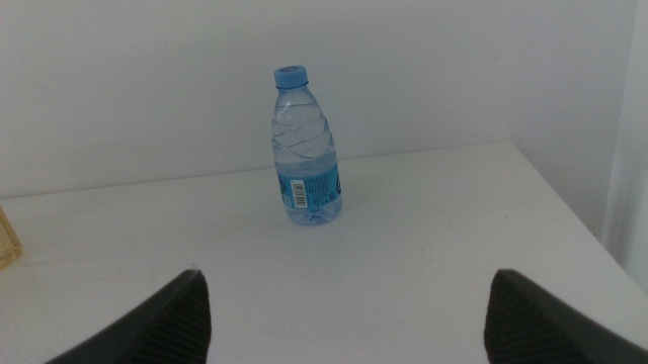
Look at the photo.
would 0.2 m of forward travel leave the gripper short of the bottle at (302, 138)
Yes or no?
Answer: Yes.
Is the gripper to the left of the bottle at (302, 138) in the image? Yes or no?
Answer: No.
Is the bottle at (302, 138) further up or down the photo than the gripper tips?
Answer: Up.
